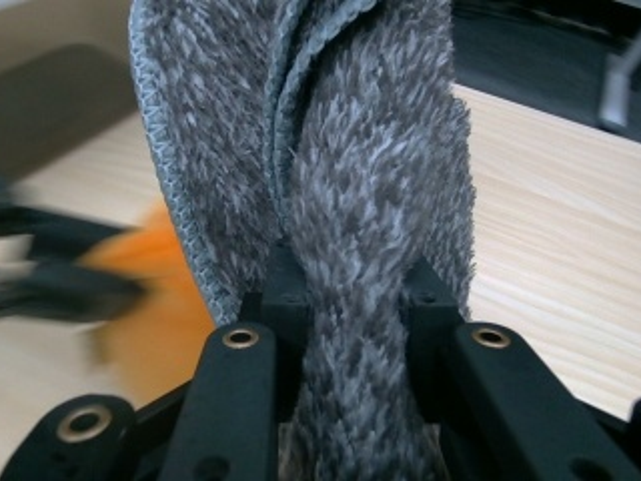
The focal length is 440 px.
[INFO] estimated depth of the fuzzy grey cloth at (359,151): 7.5 centimetres
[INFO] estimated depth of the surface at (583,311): 29.9 centimetres
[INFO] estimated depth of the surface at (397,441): 6.4 centimetres
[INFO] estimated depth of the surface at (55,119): 33.8 centimetres
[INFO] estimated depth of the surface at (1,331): 23.5 centimetres
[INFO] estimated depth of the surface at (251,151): 8.9 centimetres
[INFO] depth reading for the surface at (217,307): 9.0 centimetres
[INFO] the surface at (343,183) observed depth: 7.4 centimetres
